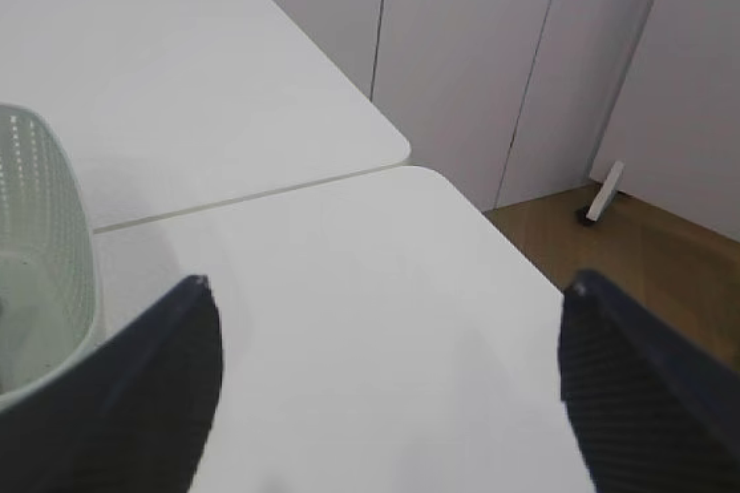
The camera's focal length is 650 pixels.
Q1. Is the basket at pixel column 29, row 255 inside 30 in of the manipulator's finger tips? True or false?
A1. true

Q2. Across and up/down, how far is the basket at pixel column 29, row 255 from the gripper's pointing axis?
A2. 8.2 in left; 5.6 in down

